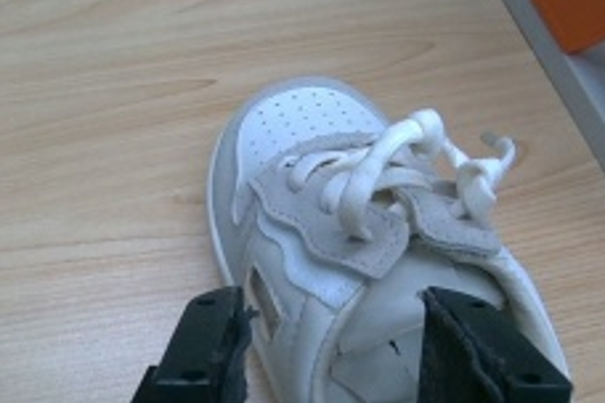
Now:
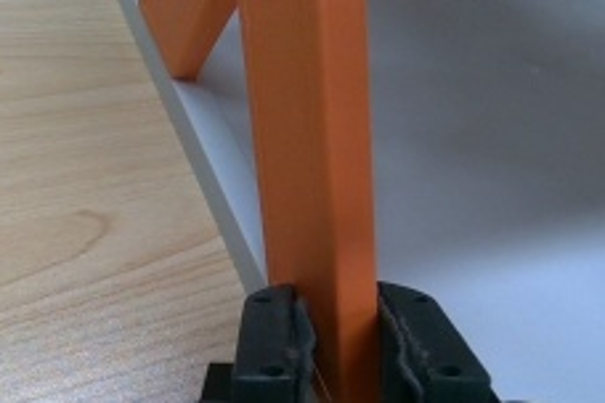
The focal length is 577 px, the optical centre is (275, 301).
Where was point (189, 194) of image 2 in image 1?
[571, 131]
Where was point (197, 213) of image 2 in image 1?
[578, 143]
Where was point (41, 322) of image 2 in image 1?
[504, 204]
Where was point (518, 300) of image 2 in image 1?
out of view
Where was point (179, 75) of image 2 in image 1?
[570, 50]
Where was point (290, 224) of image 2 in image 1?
out of view
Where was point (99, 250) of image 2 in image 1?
[525, 165]
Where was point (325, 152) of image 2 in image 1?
out of view
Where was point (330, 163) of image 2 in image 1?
out of view
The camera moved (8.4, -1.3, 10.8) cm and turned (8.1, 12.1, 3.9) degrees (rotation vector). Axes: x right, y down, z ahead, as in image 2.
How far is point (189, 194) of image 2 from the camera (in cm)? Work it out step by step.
Match in image 1: (571, 131)
Lens distortion: small
Without the rotation = (571, 131) rotated by (-8.1, -12.1, -3.9) degrees = (416, 213)
Parallax in x = 416 - 189 = 227 px
Pixels from centre = 416 - 275 = 141 px
Depth = (focal length * move right - pixels from centre * move ahead) / parallax = (577 * 8.4 - 141 * 10.8) / 227 = (4846.8 - 1522.8) / 227 = 3324 / 227 = 14.6 cm
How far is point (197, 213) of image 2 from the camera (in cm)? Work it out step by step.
Match in image 1: (578, 143)
Lens distortion: small
Without the rotation = (578, 143) rotated by (-8.1, -12.1, -3.9) degrees = (423, 223)
Parallax in x = 423 - 197 = 226 px
Pixels from centre = 423 - 275 = 148 px
Depth = (focal length * move right - pixels from centre * move ahead) / parallax = (577 * 8.4 - 148 * 10.8) / 226 = (4846.8 - 1598.4) / 226 = 3248.4 / 226 = 14.4 cm
